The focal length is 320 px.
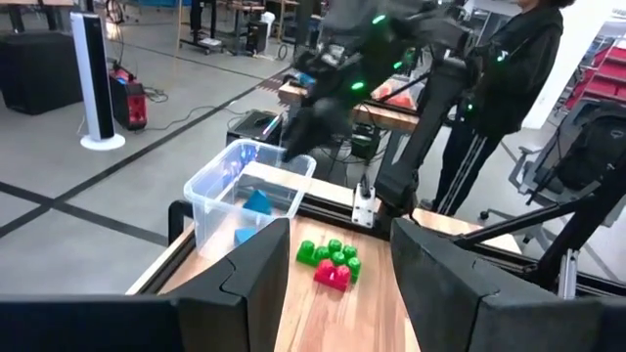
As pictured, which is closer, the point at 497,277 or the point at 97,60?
the point at 497,277

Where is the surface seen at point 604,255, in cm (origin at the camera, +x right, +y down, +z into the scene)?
(224.4, 59.7, 242.5)

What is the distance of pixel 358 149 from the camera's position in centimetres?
286.5

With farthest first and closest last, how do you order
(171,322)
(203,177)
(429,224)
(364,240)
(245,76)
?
(245,76) → (429,224) → (364,240) → (203,177) → (171,322)

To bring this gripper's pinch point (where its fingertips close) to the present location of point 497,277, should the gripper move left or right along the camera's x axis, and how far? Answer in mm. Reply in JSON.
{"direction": "right", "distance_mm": 28}

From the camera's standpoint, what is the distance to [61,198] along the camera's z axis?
188.1 centimetres

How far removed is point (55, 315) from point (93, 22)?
2719 millimetres

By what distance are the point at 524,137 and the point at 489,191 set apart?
6.472 ft

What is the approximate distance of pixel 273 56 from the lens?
247.67 inches

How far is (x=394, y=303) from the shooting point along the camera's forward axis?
0.587 metres

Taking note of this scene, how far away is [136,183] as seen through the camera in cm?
216.4

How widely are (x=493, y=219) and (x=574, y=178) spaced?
30.51 inches

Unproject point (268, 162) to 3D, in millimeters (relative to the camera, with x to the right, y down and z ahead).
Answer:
(-108, -37, 736)

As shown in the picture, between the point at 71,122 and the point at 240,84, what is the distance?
2.377 metres

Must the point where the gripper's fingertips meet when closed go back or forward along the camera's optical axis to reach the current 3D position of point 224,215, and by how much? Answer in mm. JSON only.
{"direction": "forward", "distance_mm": 400}

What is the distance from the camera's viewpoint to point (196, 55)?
5.486 m

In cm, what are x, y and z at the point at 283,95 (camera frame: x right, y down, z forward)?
(-17.8, -46.4, 176.6)

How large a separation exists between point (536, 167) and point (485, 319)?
258.0 cm

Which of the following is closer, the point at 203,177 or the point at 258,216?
the point at 258,216

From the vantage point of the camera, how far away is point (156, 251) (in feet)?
5.483

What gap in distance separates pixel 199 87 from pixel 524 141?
4.380m

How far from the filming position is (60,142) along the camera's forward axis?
2427mm

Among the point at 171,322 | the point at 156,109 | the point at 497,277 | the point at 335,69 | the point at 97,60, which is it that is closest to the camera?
the point at 171,322

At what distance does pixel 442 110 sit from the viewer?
1.969ft

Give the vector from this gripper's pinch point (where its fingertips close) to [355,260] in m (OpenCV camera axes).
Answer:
(0.068, 0.139, 0.502)

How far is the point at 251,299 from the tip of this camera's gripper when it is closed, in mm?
53
